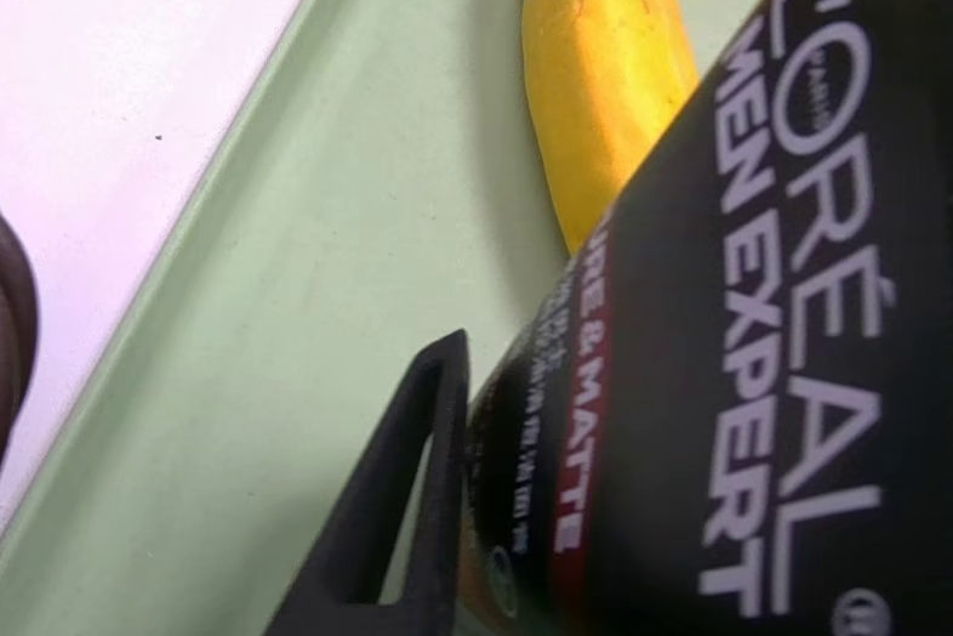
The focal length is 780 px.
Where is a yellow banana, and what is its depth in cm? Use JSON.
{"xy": [604, 37], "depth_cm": 16.9}
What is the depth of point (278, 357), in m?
0.168
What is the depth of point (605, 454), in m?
0.073
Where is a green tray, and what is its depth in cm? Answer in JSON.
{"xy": [366, 237], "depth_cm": 18.2}
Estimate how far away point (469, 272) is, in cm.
18.5
